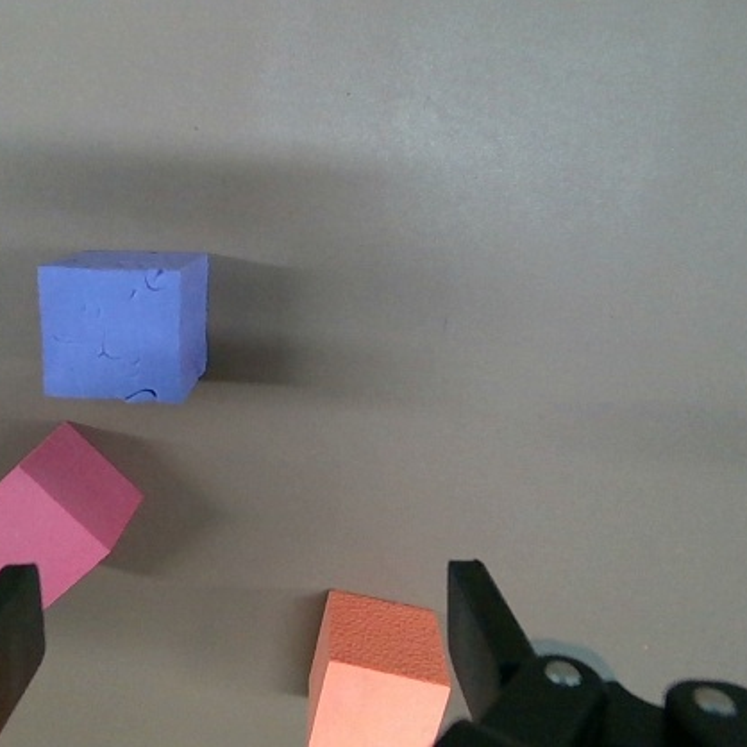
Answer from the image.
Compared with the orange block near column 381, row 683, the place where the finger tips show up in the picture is higher.
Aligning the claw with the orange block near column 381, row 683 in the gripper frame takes 5.5 cm to the right and 13.1 cm down.
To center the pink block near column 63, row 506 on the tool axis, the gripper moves 9.4 cm to the left and 4.4 cm down.
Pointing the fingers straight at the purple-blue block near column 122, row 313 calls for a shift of 6.0 cm to the left and 4.7 cm up.
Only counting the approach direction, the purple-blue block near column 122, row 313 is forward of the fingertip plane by 13.8 cm.
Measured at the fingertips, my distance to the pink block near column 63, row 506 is 18.5 cm.
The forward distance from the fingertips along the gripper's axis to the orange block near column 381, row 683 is 14.8 cm.
